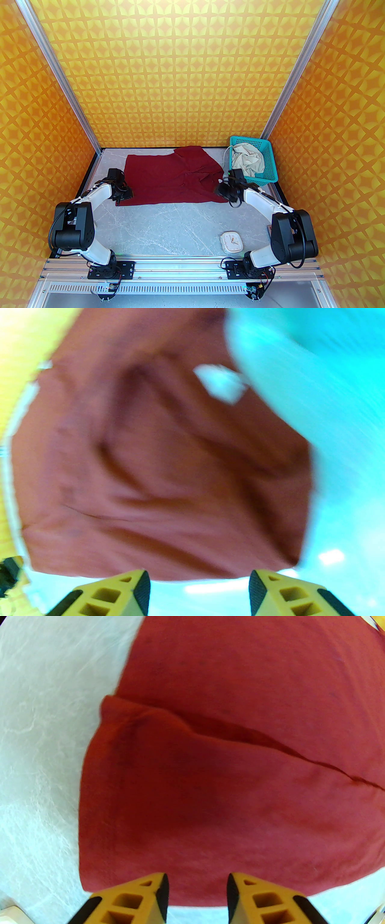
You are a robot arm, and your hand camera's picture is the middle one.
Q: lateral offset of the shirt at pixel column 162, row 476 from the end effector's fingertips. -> left by 2.8 centimetres
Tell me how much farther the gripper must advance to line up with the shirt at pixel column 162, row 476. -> 9.0 centimetres
